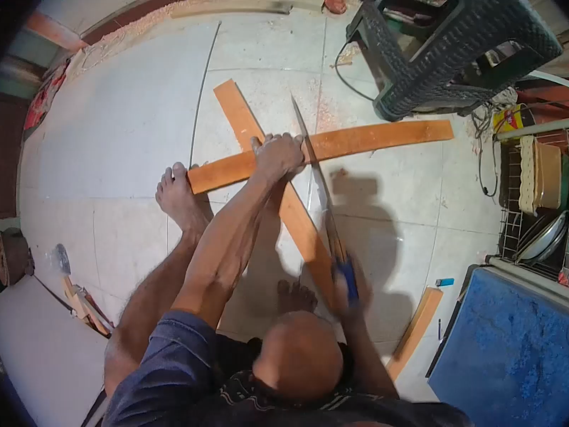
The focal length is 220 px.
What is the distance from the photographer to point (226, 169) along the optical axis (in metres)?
0.492

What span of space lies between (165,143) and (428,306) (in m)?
0.947

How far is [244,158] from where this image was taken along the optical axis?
0.500 m

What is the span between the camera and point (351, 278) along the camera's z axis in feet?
1.216

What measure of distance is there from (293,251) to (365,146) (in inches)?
12.88

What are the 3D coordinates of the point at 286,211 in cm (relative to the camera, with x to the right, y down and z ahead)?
(0.4, -0.4, 52.4)

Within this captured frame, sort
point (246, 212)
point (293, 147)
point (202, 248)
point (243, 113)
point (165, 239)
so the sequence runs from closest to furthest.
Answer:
point (202, 248) → point (246, 212) → point (293, 147) → point (243, 113) → point (165, 239)

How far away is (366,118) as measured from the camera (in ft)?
1.756

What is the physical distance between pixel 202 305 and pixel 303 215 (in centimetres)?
34.8

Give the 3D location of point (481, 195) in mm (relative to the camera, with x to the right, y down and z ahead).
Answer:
(666, -66, 514)

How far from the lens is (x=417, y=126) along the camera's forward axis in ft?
1.574

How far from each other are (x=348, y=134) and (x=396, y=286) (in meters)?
0.448

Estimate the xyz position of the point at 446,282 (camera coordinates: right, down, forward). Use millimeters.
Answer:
(521, 222, 537)

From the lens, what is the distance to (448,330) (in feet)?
1.781

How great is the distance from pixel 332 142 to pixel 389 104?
0.184 m

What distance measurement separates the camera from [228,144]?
1.832 ft

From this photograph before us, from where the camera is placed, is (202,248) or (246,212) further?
(246,212)

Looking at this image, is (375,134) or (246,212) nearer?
(246,212)

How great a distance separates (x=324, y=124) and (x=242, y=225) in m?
0.377

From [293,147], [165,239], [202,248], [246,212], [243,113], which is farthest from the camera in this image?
[165,239]

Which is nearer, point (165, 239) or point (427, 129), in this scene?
point (427, 129)

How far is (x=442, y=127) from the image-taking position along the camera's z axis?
1.581 feet

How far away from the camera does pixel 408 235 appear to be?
0.549m
